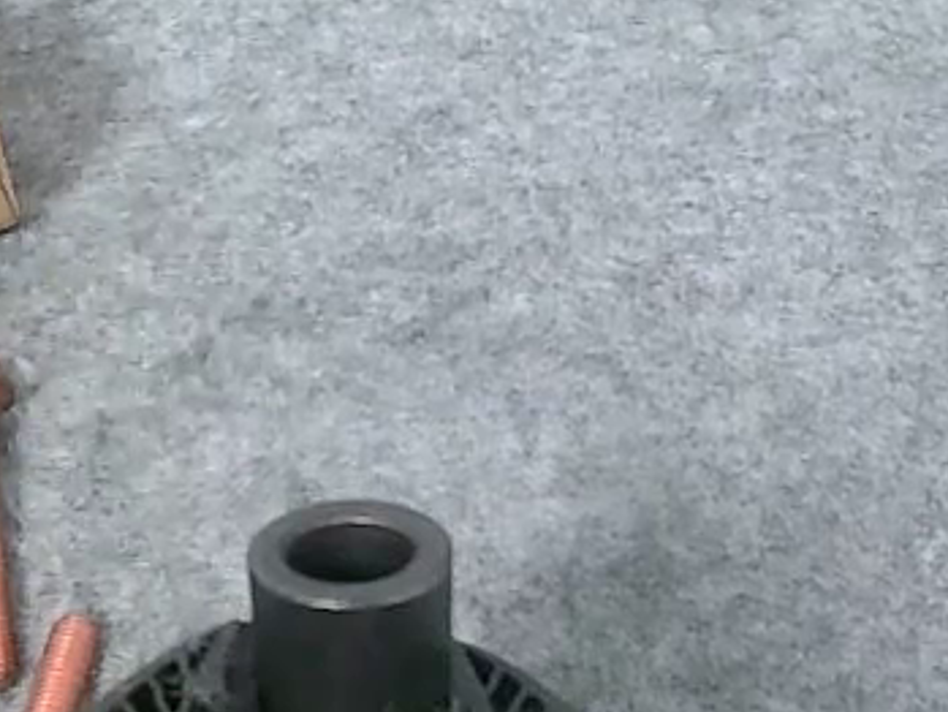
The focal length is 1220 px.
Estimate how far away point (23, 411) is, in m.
0.278
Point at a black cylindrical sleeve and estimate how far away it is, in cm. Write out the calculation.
Location: (349, 710)
Endpoints: (263, 703), (450, 698)
Apparent span = sqrt((450 - 263)**2 + (703 - 698)**2) = 187 px
Real span ~ 1.8 cm
Depth = focal length * real span / apparent span = 1220 * 1.8 / 187 = 11.7 cm
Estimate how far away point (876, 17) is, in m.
0.345
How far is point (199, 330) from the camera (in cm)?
28.9
